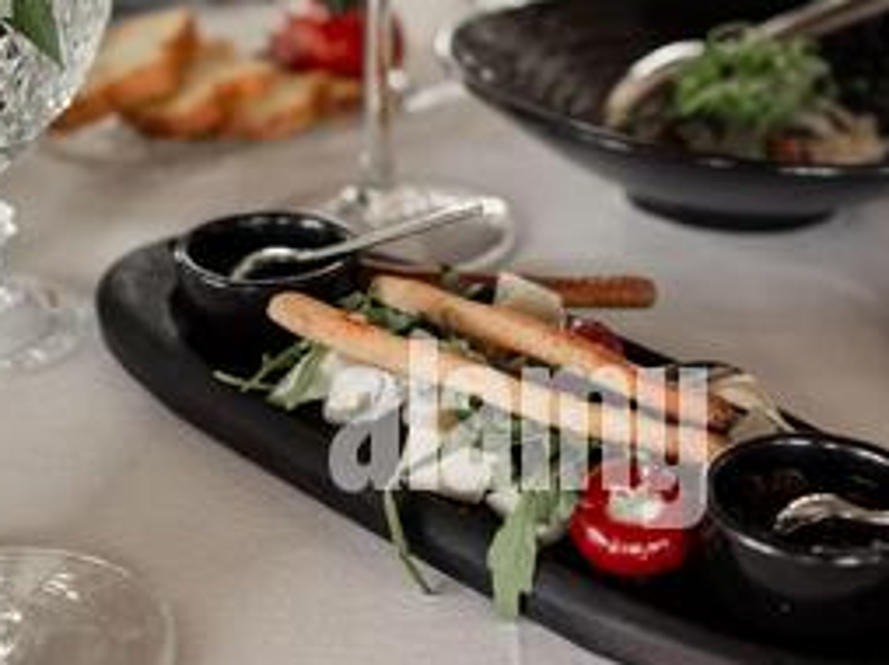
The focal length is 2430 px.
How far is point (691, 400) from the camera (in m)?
0.86
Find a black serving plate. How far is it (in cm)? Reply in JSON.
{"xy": [617, 617], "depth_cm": 81.7}
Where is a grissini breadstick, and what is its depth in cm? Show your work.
Position in the image: (488, 383)
Edges: (267, 309), (712, 456)
Apparent span = sqrt((712 - 267)**2 + (456 - 309)**2) = 469 px
Real span ~ 16.6 cm
Depth = focal length * real span / apparent span = 2430 * 16.6 / 469 = 86.0 cm
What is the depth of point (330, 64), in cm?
127.4
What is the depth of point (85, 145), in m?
1.20
